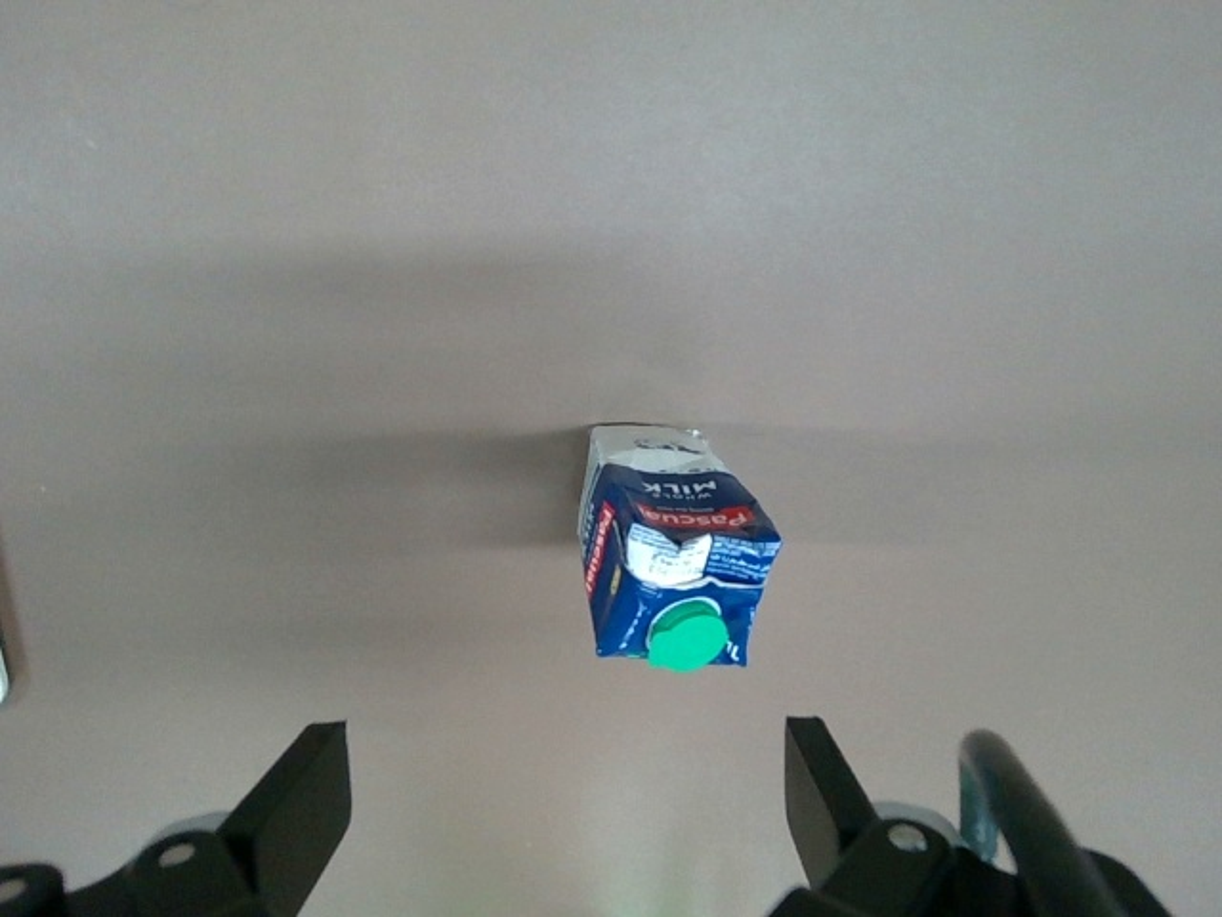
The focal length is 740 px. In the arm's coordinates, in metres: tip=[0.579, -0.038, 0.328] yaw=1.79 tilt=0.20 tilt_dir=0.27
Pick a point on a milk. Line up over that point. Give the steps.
Milk: pixel (669, 564)
Where the gripper would land: (586, 397)
Error right in the picture ≈ 0.035 m
Error up in the picture ≈ -0.023 m
Picture right, in the arm's axes = (cos(yaw), sin(yaw)) = (cos(1.79), sin(1.79)) = (-0.217, 0.976)
Picture up, in the arm's axes = (-sin(yaw), cos(yaw)) = (-0.976, -0.217)
Move = error right · picture right + error up · picture up = 0.035 · (-0.217, 0.976) + (-0.023) · (-0.976, -0.217) = (0.015, 0.039) m
Target = tip + move = (0.579, -0.038) + (0.015, 0.039) = (0.594, 0.001) m
Distance to move = √(0.015² + 0.039²) = 0.042 m
Lined up to begin with (within 0.02 m)? 0.042 ≥ 0.02, so no
